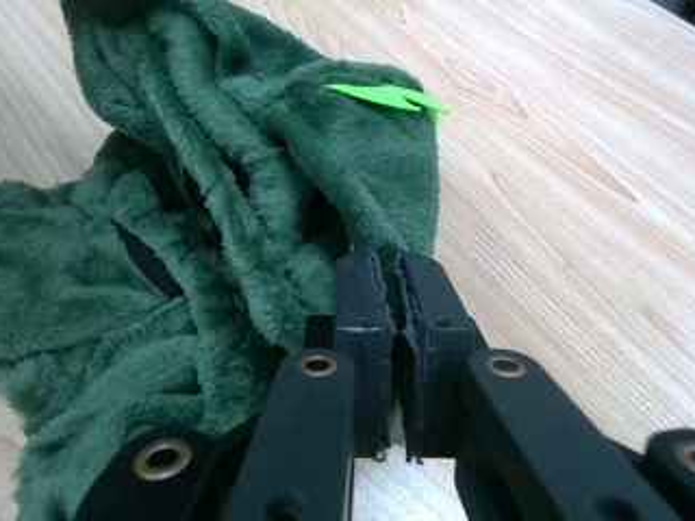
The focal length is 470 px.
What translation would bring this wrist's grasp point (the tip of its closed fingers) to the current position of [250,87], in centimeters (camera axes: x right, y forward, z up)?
(-3.3, 0.7, 5.0)

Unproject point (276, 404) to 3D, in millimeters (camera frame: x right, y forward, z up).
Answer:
(-9, 61, -19)

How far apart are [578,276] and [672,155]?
0.372 ft

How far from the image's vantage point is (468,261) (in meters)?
0.207

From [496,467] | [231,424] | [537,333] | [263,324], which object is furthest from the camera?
[537,333]

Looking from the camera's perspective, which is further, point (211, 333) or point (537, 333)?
point (537, 333)

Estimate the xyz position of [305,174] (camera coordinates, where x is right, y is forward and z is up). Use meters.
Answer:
(-0.010, 0.106, 0.019)

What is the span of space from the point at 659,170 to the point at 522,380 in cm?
24.5

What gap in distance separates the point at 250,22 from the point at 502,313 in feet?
0.468

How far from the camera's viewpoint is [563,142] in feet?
0.838

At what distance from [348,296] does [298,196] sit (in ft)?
0.109

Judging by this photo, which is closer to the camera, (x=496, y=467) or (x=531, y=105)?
(x=496, y=467)

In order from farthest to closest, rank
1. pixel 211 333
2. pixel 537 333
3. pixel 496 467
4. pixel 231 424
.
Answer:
pixel 537 333
pixel 211 333
pixel 231 424
pixel 496 467

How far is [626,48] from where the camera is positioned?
1.021ft

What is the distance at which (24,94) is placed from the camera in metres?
0.226

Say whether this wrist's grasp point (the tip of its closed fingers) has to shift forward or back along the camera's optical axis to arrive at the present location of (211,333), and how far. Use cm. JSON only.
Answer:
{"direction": "forward", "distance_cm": 2.7}

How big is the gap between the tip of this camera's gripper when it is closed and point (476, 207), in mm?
127

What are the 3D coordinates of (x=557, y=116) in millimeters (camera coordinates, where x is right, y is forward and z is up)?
(118, 266, 82)

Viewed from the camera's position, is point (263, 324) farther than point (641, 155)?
No

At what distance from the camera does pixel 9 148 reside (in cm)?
20.7

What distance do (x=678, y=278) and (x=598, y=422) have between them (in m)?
0.088

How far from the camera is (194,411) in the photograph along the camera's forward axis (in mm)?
123

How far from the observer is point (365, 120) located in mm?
110

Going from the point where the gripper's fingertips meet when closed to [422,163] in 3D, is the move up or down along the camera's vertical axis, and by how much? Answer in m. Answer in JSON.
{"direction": "up", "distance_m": 0.029}

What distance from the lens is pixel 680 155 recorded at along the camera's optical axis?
10.32 inches

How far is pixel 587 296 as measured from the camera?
0.673 ft

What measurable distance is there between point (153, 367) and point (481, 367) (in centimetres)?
11.2
